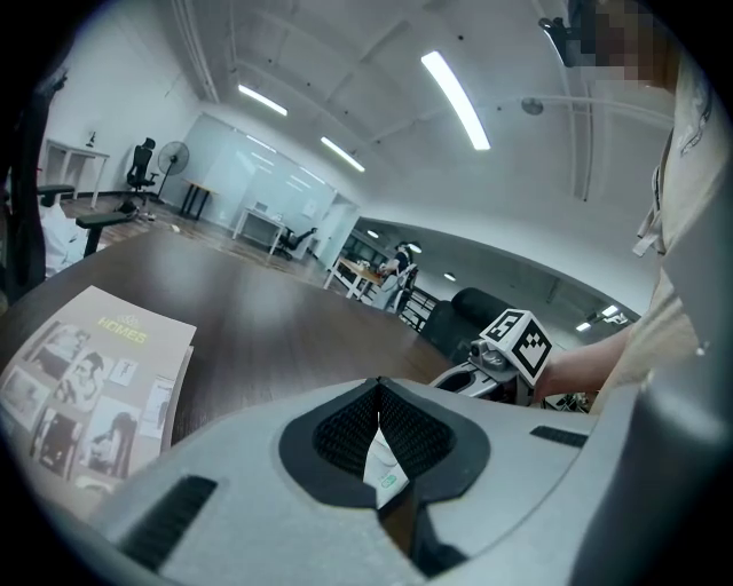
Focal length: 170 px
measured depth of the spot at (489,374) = 0.18 metres
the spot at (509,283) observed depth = 4.21 metres
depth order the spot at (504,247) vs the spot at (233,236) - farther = the spot at (233,236)
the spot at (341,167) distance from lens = 4.35 metres
